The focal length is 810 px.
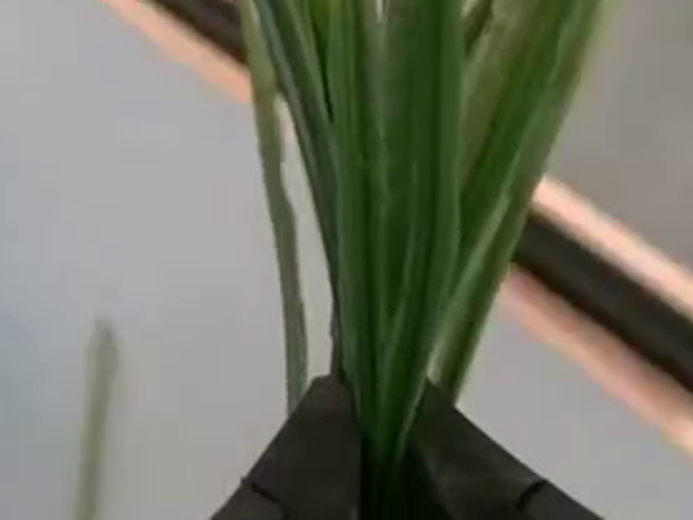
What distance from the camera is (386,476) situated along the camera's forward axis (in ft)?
0.296

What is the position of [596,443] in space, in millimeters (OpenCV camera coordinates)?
(98, 73, 326)

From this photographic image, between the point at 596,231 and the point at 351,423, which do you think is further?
the point at 596,231

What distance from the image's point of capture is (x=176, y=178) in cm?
38.9

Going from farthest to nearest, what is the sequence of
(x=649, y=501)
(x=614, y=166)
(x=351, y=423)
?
(x=614, y=166) → (x=649, y=501) → (x=351, y=423)

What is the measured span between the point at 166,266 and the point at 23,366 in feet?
0.250

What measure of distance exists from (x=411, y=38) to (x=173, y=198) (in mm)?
305

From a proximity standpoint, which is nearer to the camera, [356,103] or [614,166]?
[356,103]

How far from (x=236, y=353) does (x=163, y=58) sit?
0.175 m

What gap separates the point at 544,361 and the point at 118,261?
19.3 cm

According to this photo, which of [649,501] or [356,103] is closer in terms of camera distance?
[356,103]

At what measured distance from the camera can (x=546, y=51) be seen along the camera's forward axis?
0.098 metres

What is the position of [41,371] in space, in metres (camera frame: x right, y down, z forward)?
(-0.132, 0.048, 0.342)

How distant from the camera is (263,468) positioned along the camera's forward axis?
76mm

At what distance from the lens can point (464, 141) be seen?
9.9cm

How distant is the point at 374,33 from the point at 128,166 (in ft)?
1.046

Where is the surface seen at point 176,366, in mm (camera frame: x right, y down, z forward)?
(-73, 46, 343)

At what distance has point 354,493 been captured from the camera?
0.072 meters

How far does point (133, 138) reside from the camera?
1.316 feet

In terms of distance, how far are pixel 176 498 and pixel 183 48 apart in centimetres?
23.7

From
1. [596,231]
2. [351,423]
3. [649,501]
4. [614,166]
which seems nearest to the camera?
[351,423]

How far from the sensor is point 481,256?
0.106m

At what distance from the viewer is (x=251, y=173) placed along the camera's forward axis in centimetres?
39.0
